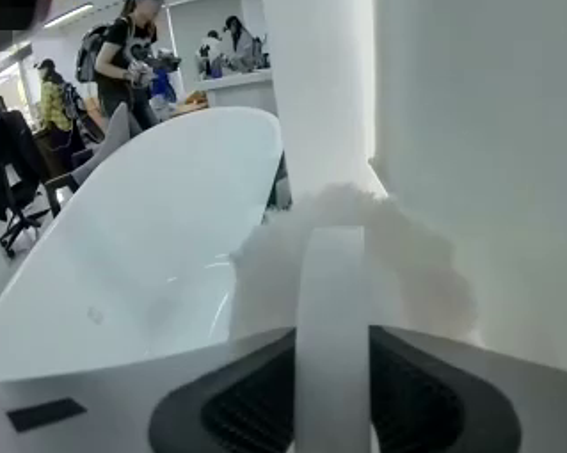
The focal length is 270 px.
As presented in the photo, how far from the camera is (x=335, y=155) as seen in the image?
48.2cm

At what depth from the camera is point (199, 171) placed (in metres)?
0.91

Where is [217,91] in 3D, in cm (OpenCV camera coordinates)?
(-36.4, -68.5, 130.4)

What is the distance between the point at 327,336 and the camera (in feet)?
0.33

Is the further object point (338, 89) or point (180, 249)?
point (180, 249)

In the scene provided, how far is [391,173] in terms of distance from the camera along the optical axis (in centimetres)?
38.7

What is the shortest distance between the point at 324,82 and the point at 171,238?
2.307 ft

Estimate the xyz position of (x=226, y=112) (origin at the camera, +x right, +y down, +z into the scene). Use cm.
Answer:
(-22.8, -42.3, 97.6)

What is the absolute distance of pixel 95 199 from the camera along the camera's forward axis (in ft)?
2.51

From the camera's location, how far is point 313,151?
0.48 metres

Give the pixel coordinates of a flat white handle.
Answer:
(327,331)

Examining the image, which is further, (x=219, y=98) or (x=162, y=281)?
(x=219, y=98)

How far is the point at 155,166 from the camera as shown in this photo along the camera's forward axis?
911 mm

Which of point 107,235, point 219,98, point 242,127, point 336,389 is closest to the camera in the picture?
point 336,389

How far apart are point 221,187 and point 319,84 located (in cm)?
56.0

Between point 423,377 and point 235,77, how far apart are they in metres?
1.45

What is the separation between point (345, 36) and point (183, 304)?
809mm

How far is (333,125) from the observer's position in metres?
0.45
